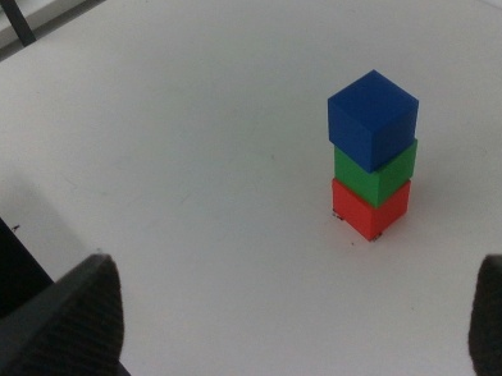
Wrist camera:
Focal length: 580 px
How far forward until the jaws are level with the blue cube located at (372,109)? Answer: Around 312 millimetres
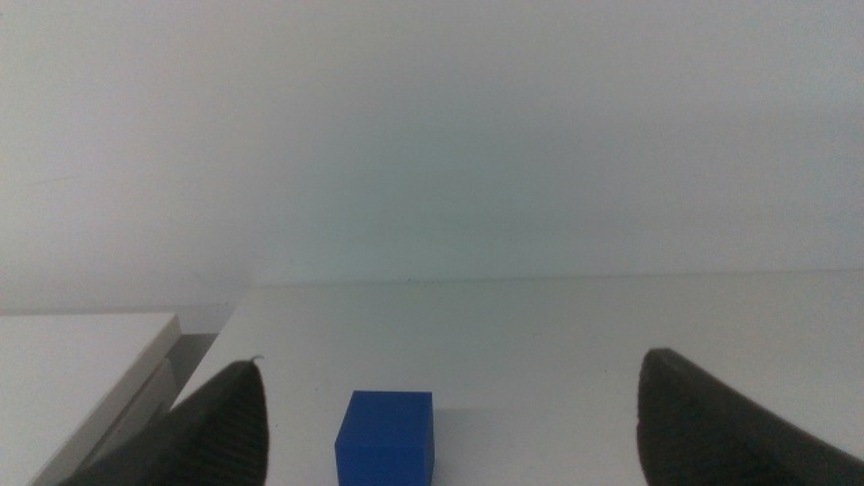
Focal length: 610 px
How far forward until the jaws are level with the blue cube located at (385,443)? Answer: Around 170 millimetres
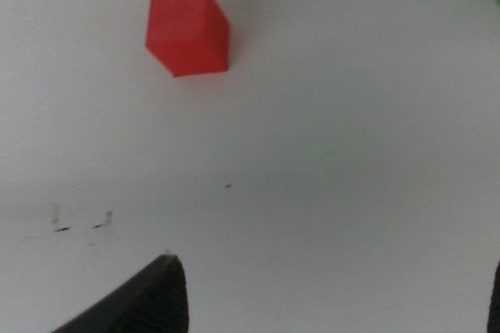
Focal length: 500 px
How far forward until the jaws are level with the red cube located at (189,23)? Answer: Around 306 millimetres
